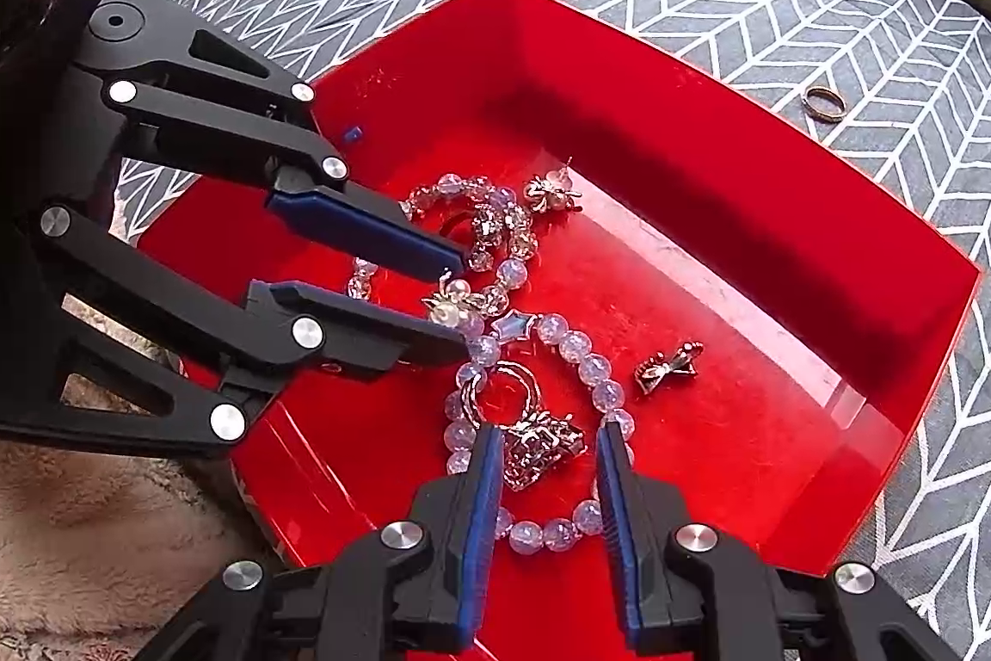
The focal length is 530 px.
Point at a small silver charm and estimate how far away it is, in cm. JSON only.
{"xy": [657, 366], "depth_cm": 16.0}
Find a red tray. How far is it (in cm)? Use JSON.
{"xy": [824, 304], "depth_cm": 16.6}
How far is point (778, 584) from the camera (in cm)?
7.1
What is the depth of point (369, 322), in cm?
12.2
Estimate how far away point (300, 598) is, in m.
0.07
